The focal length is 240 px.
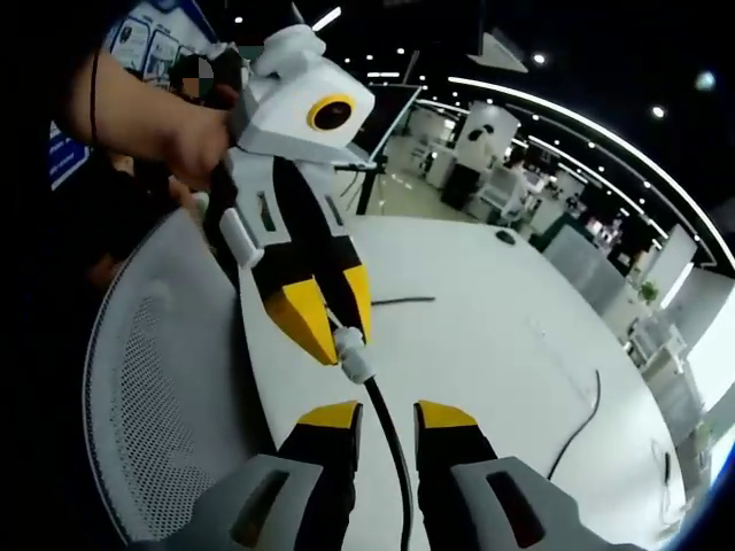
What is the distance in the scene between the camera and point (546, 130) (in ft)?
12.822

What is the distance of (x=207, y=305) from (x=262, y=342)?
9.2cm

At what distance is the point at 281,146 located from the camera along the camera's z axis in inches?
4.47

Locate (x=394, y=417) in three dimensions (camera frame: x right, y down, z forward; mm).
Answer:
(20, 167, 276)

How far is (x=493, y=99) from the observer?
3974 millimetres

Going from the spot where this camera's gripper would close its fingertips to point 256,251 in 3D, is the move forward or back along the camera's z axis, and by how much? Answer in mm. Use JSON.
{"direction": "back", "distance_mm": 22}

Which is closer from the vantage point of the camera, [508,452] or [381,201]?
[508,452]

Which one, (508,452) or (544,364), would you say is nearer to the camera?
(508,452)

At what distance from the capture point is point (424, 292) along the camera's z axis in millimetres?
486

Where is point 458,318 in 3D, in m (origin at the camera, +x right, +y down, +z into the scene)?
(0.157, 0.064, 0.459)

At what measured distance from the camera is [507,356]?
41.4 centimetres

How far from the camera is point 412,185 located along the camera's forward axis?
3.846 metres

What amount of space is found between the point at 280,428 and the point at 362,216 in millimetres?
567

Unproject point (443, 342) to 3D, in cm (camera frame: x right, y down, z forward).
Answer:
(11.1, 9.7, 39.8)

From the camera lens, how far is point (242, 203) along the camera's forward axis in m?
0.102

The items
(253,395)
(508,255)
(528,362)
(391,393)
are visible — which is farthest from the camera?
(508,255)

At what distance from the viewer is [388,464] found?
226 millimetres

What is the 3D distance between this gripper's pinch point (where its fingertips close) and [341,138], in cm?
15.6

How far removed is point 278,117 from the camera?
90 mm

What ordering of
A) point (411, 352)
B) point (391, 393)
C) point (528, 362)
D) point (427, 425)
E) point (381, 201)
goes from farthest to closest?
point (381, 201) > point (528, 362) > point (411, 352) > point (391, 393) > point (427, 425)

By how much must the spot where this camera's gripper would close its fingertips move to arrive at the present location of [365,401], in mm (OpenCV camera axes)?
(-21, 85, 159)

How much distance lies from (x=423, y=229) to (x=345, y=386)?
55.3 cm

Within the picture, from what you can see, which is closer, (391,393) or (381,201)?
(391,393)

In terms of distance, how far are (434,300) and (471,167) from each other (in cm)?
334.2

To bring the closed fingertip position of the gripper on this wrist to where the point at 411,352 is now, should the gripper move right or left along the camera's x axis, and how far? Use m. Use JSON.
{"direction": "right", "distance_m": 0.047}

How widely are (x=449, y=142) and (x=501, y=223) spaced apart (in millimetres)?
3088

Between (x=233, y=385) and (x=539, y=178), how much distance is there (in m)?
4.164
